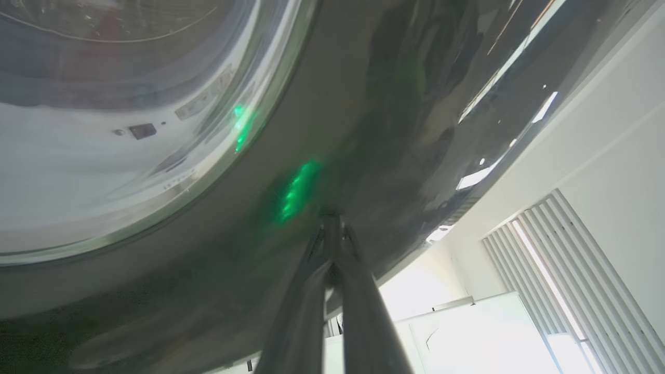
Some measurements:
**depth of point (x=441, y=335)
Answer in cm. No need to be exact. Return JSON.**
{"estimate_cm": 124}

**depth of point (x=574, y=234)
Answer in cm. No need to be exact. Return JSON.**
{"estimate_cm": 168}

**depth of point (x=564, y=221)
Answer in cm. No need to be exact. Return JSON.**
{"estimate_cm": 174}

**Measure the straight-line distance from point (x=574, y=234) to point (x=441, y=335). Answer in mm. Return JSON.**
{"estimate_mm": 1274}

